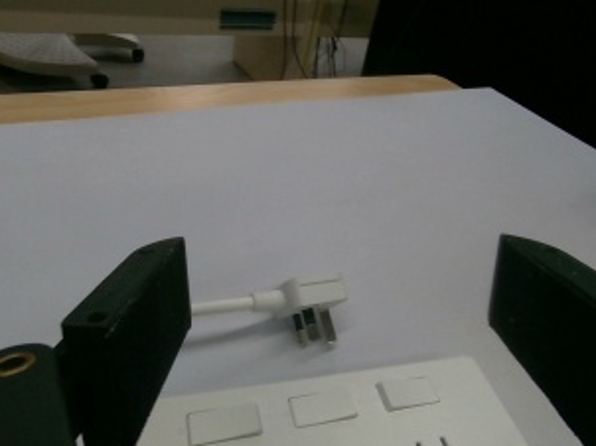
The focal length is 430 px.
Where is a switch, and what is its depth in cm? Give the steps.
Position in the image: (220, 425)
Edges: (188, 430), (260, 419)
Size in the image = sqrt((260 - 188)**2 + (430 - 419)**2) = 73 px
Real size ~ 2.9 cm
Distance from the camera = focal length * real size / size in the image = 430 * 2.9 / 73 = 17.1 cm
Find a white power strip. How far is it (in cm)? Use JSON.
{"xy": [409, 419], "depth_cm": 19.5}
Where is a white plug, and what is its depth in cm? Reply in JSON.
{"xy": [300, 300], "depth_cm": 22.5}
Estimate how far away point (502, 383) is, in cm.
25.1
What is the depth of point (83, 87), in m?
1.730
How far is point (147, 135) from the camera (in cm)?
37.7
